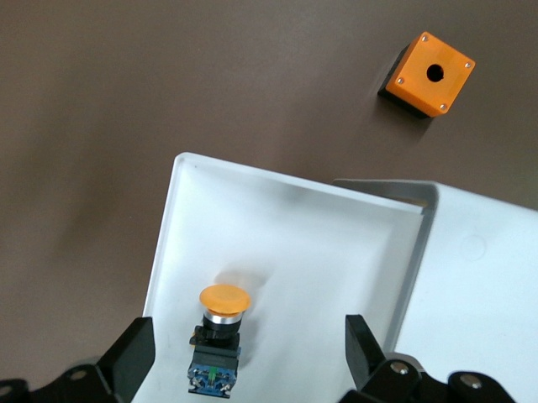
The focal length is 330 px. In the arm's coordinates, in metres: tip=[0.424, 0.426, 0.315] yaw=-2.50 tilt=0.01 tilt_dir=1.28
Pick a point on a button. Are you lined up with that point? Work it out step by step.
Button: at (220, 339)
Spot straight below the gripper: (257, 261)
Gap right in the picture ≈ -0.027 m
Gap up in the picture ≈ -0.050 m
Picture right, in the arm's axes = (cos(yaw), sin(yaw)) = (cos(-2.50), sin(-2.50)) = (-0.801, -0.598)
Picture up, in the arm's axes = (-sin(yaw), cos(yaw)) = (0.598, -0.801)
Move = gap right · picture right + gap up · picture up = -0.027 · (-0.801, -0.598) + (-0.050) · (0.598, -0.801) = (-0.008, 0.056) m
Target = tip + move = (0.424, 0.426) + (-0.008, 0.056) = (0.416, 0.482) m
Length of the move = √((-0.008)² + 0.056²) = 0.057 m
Lined up (within 0.02 m)? 0.057 ≥ 0.02, so no
